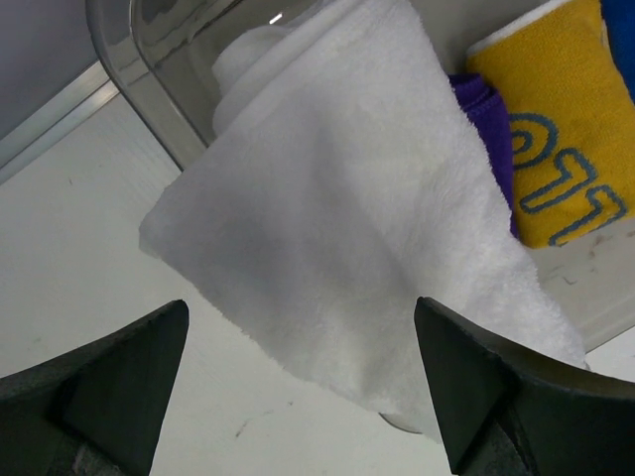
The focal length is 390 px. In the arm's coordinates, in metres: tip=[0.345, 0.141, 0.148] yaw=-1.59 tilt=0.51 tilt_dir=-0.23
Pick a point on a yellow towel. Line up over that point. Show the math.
Yellow towel: pixel (548, 61)
Where the gripper would land: (297, 272)
Error right in the image ≈ 0.147 m
Error up in the image ≈ 0.098 m
Image right, in the arm's axes = (cos(yaw), sin(yaw)) = (cos(-1.59), sin(-1.59)) = (-0.019, -1.000)
Image up, in the arm's axes = (-sin(yaw), cos(yaw)) = (1.000, -0.019)
Move = error right × image right + error up × image up = 0.147 × (-0.019, -1.000) + 0.098 × (1.000, -0.019) = (0.095, -0.149) m
Goal = tip + move = (0.345, 0.141) + (0.095, -0.149) = (0.440, -0.008) m
Length of the move = √(0.095² + (-0.149)²) = 0.177 m
Already lined up (within 0.02 m)? 0.177 ≥ 0.02, so no
